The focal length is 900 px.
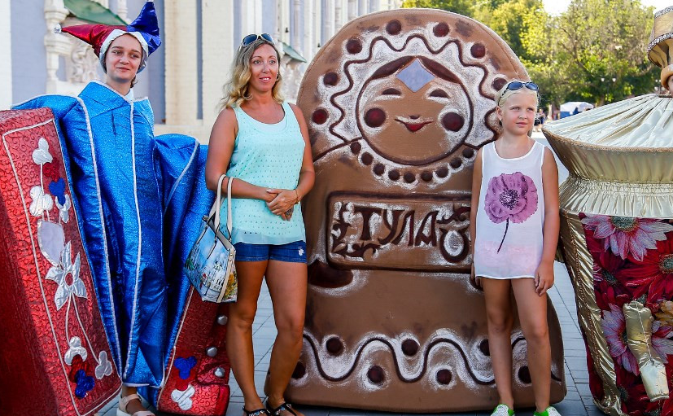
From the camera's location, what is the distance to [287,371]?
13.0 feet

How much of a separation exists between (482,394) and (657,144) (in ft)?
4.46

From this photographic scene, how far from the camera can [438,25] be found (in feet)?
13.6

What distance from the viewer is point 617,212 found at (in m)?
3.52

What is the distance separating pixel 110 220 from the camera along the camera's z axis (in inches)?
145

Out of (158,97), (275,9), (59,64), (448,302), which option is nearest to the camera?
(448,302)

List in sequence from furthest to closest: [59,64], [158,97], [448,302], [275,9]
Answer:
[275,9] > [158,97] > [59,64] > [448,302]

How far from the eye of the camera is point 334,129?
4.18 meters

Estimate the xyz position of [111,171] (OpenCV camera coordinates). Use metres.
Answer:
(-0.90, -0.15, 3.65)

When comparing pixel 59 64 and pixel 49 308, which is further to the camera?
pixel 59 64

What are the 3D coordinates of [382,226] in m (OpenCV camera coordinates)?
(0.21, 0.09, 4.12)

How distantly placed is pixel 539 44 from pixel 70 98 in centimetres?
4717

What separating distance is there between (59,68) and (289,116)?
6676 mm

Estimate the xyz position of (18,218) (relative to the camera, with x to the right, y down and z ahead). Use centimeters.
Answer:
(-115, 4, 330)

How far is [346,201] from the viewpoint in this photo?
4.16 m

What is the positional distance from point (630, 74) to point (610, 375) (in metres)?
44.0

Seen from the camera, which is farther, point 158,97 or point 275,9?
point 275,9

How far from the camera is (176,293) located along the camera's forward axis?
155 inches

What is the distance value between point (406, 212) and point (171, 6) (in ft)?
32.9

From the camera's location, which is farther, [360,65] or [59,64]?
[59,64]

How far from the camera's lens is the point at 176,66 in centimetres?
1340

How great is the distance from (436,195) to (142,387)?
5.12 feet

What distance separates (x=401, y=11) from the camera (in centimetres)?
419
